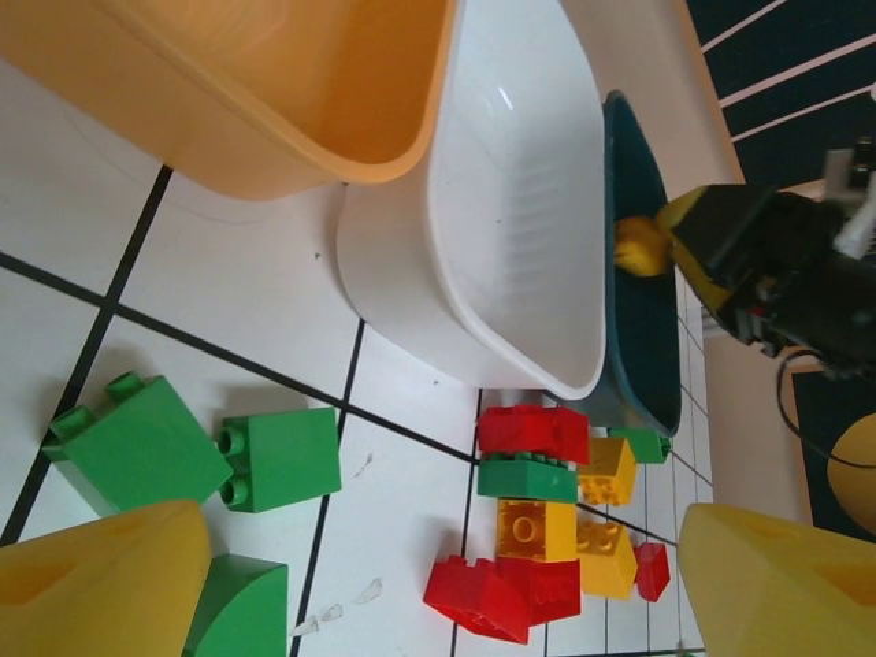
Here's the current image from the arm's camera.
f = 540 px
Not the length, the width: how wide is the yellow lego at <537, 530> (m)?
about 0.031 meters

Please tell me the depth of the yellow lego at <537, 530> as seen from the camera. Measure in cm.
about 29.6 centimeters

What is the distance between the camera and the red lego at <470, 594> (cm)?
about 24.1 centimeters

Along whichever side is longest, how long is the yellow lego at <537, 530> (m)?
about 0.046 meters

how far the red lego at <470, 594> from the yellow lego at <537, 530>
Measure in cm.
about 6.9 centimeters

